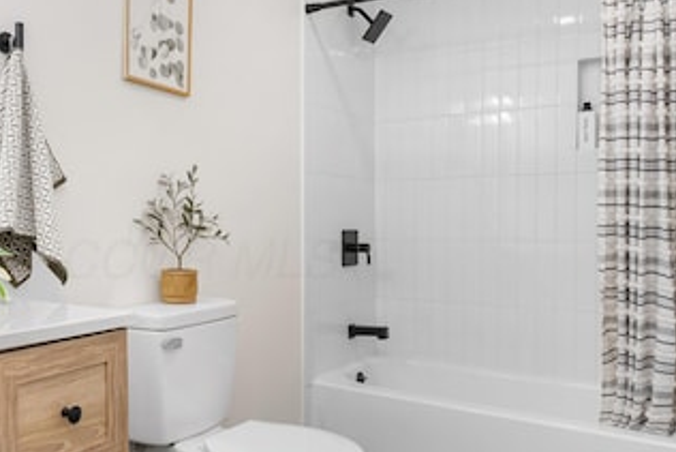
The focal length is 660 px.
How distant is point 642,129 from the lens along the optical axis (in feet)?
8.77

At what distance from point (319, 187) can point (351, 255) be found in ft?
1.39

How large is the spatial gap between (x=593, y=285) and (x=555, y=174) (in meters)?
0.53

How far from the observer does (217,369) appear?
1.91 meters

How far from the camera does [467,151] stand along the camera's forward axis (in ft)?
11.5

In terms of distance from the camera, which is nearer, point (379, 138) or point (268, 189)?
point (268, 189)

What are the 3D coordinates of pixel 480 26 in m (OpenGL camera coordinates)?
(0.66, 0.97, -3.51)

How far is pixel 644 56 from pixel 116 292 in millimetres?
2054

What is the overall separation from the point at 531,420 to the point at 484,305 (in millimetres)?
878

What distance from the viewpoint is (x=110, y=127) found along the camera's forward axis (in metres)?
1.87

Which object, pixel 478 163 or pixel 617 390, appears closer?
pixel 617 390

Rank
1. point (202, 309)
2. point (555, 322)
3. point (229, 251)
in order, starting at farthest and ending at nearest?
point (555, 322) → point (229, 251) → point (202, 309)

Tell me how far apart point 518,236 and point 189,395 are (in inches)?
82.0

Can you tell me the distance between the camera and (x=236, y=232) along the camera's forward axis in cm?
246

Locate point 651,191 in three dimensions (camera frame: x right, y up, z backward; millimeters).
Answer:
(1089, 115, -2682)

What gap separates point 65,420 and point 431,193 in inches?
107

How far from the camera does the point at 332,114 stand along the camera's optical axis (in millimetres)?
3212

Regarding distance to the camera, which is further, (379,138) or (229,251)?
(379,138)

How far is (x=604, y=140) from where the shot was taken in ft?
8.97

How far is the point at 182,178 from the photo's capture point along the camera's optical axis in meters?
2.17

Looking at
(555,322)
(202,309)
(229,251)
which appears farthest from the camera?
(555,322)

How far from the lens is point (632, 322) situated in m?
2.69

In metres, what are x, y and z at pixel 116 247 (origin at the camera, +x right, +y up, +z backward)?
(-0.66, -0.06, -1.89)
